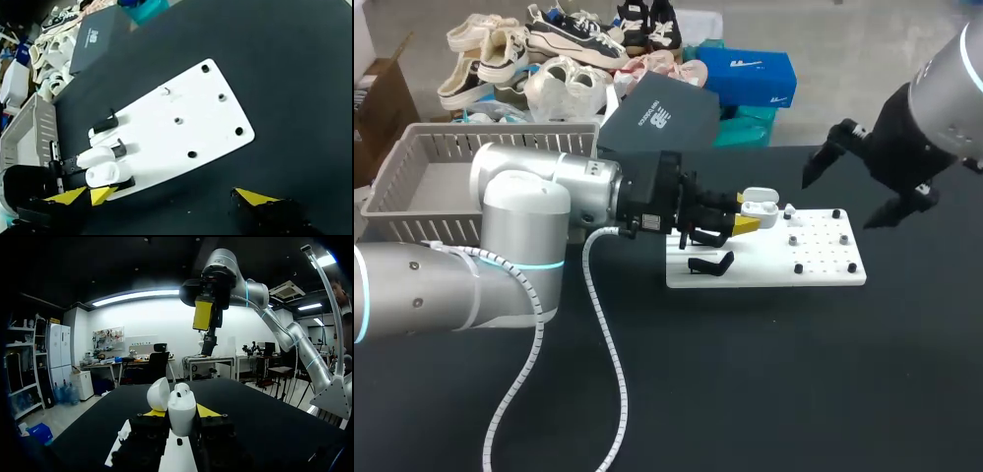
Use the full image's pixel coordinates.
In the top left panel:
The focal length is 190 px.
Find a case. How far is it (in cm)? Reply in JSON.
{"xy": [101, 166], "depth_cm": 19.3}
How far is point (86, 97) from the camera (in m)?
0.45
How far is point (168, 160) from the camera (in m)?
0.31
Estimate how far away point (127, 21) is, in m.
0.78
